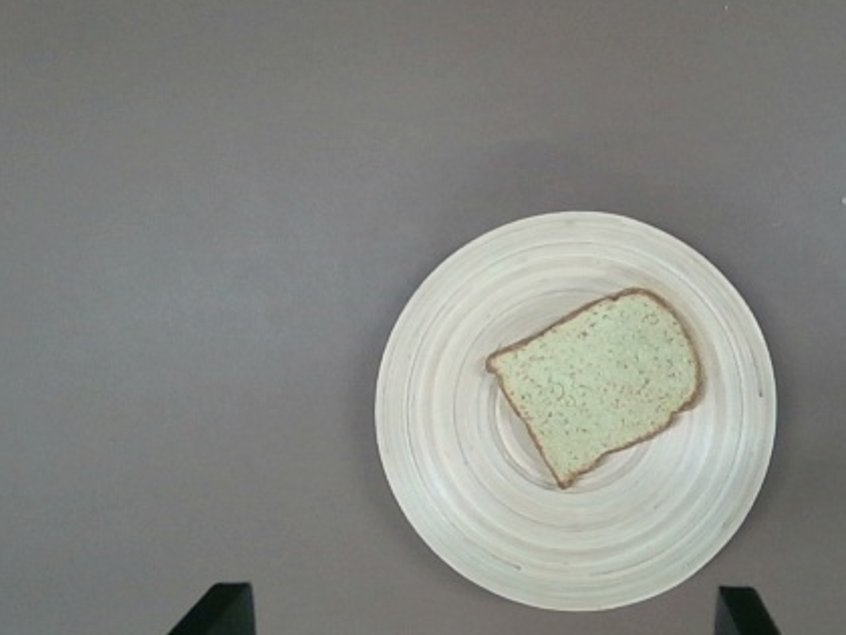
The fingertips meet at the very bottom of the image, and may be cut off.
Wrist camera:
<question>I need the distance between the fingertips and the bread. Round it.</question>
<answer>~43 cm.</answer>
